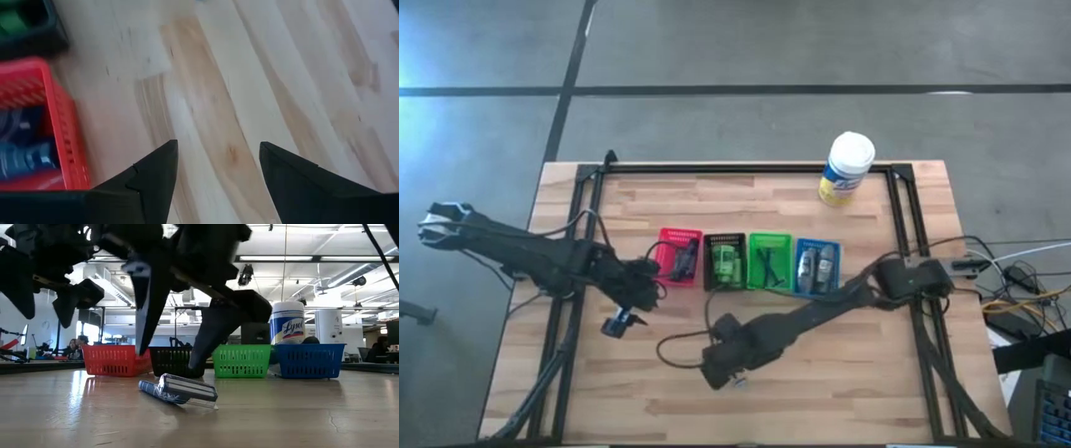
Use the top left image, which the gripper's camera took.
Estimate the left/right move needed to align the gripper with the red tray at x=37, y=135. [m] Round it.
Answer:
0.15 meters to the left
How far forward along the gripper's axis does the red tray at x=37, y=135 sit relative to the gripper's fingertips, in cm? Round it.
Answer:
about 6 centimeters
